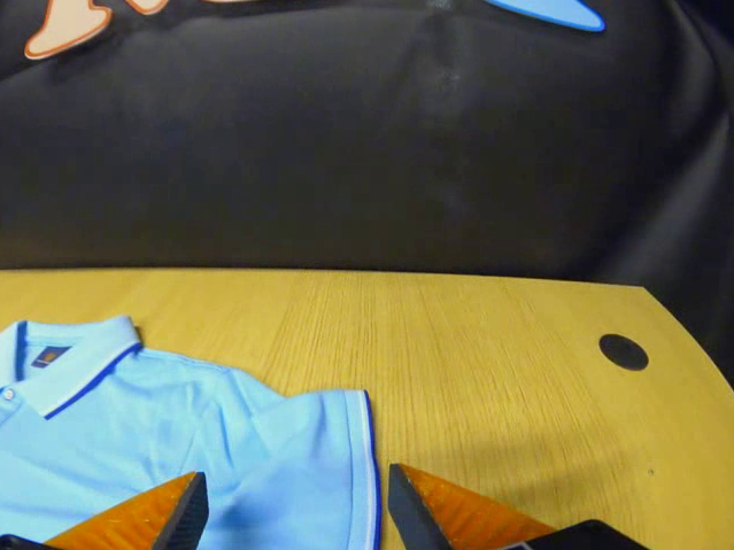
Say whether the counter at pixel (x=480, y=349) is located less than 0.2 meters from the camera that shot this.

No

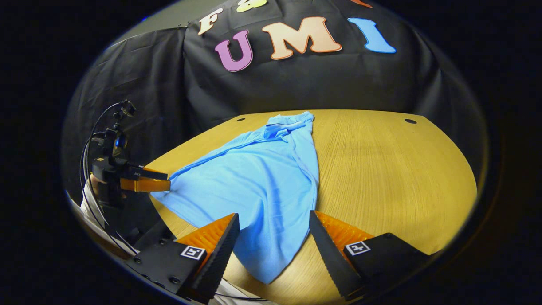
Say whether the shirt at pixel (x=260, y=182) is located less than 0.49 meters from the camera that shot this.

Yes

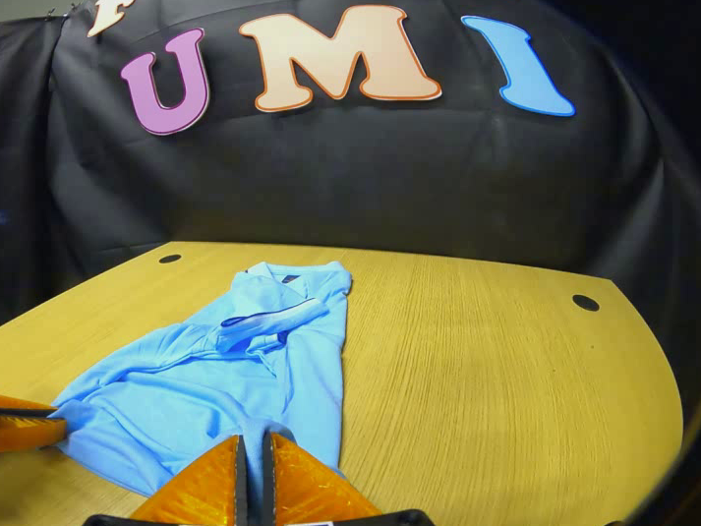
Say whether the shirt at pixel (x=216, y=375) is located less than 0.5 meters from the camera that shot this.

Yes

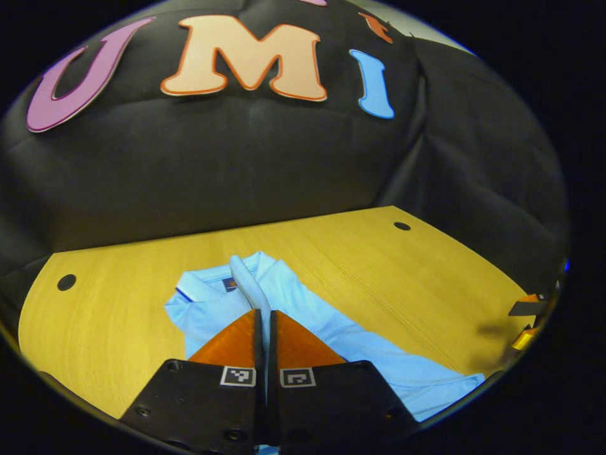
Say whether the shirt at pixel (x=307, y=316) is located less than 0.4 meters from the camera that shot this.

Yes

